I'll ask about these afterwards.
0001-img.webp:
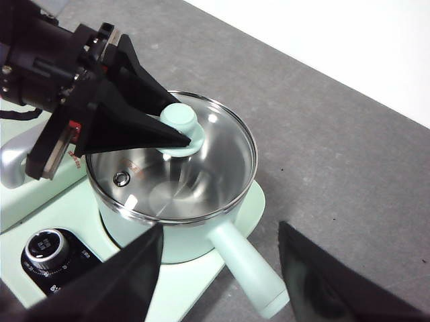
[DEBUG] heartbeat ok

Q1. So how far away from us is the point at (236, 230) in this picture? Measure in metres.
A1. 0.271m

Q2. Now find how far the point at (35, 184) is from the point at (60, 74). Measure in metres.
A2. 0.157m

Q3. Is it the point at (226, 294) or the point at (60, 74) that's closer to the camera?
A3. the point at (60, 74)

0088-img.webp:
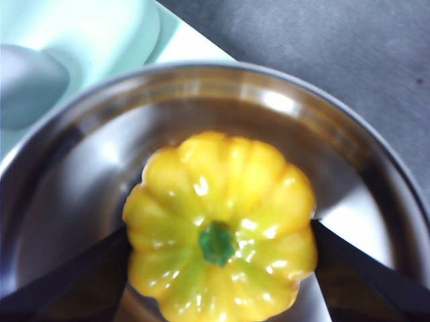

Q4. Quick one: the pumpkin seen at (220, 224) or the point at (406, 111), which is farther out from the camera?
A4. the point at (406, 111)

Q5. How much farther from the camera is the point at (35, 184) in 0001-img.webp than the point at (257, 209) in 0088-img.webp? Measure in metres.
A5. 0.206m

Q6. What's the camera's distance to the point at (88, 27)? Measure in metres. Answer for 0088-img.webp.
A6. 0.146m

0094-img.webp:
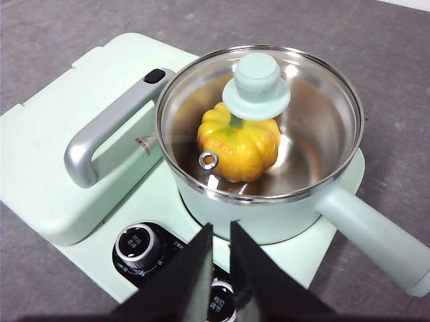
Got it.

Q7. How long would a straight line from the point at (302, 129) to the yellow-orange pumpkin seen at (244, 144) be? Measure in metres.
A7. 0.061m

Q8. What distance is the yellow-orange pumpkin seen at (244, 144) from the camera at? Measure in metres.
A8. 0.269m

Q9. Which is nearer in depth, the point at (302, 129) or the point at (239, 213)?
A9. the point at (239, 213)

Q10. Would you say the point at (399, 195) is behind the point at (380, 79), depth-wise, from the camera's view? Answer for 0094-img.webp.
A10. no

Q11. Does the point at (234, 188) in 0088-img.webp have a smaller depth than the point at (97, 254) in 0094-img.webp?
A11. yes

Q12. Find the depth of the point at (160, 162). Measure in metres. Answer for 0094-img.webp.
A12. 0.322m

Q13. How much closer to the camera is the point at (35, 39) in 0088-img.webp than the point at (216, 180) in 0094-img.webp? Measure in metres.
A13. 0.152m

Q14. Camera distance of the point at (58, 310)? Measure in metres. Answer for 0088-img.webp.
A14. 0.074m

